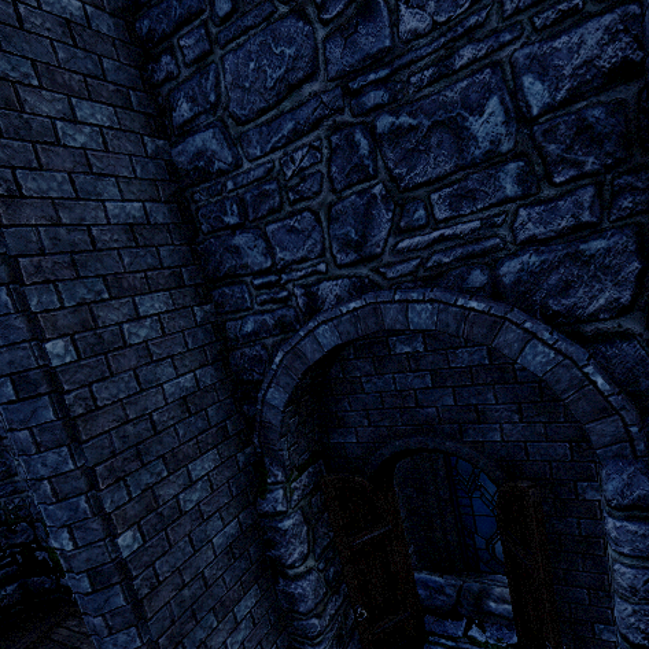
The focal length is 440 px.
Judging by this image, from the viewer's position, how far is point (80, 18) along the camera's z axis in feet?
12.2

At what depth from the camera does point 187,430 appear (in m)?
3.90

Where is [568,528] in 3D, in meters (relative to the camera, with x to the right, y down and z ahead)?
(2.25, 1.88, 3.75)

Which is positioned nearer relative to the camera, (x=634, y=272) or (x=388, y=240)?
(x=634, y=272)

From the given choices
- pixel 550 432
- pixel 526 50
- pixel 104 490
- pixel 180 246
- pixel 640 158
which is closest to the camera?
pixel 640 158

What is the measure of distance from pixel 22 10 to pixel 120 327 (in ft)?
7.32

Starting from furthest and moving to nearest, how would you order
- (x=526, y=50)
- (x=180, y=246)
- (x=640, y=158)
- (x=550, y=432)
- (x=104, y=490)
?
(x=180, y=246)
(x=550, y=432)
(x=104, y=490)
(x=526, y=50)
(x=640, y=158)

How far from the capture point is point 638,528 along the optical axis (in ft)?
8.76

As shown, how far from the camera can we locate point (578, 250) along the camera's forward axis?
9.03 ft

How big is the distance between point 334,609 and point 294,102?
5051 mm

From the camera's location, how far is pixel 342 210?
3519 millimetres

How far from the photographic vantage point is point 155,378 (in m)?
3.73

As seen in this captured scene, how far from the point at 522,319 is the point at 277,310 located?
6.84 feet

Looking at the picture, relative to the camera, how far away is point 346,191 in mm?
3470

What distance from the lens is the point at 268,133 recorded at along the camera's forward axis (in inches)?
146

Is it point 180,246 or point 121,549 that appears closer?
point 121,549

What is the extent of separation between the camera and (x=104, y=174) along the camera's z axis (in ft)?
12.0

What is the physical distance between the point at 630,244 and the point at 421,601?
529 cm

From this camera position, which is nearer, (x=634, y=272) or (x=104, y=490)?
(x=634, y=272)

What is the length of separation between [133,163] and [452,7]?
8.77ft

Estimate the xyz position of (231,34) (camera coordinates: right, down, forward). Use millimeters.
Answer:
(-710, -2242, 3706)

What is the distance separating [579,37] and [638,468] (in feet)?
8.74

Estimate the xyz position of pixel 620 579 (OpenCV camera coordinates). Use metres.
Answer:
(2.08, 1.79, 2.80)
